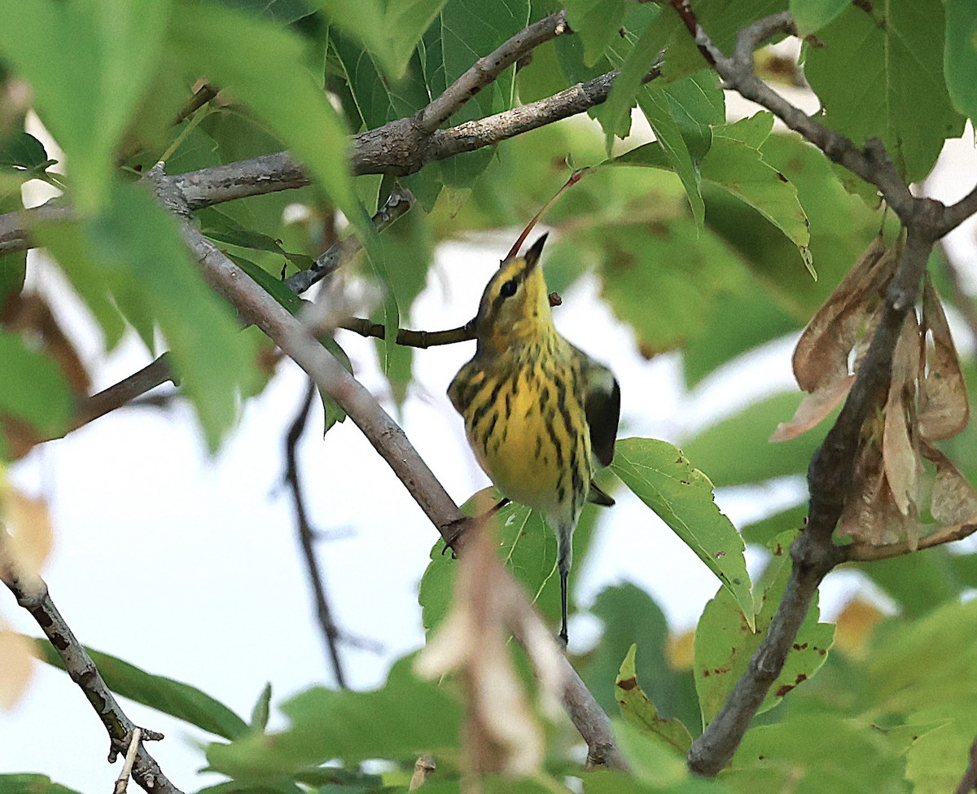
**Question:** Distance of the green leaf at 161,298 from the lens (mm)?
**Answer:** 471

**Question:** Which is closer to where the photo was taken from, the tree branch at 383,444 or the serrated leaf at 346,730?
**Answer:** serrated leaf

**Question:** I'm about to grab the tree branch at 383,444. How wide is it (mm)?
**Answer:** 10

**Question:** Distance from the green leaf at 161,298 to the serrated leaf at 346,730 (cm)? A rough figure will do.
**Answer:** 14

